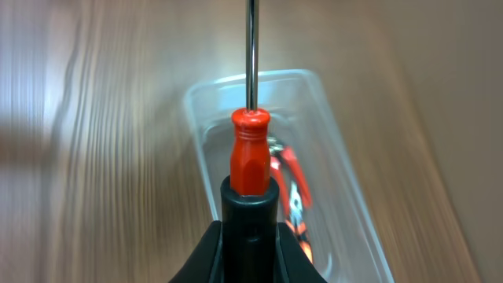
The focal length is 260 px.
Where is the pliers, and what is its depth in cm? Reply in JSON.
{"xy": [295, 200], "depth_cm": 38.9}
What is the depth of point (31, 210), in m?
0.319
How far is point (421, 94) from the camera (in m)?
0.515
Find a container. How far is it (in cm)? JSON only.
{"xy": [348, 255], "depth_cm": 38.7}
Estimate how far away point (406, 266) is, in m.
0.401
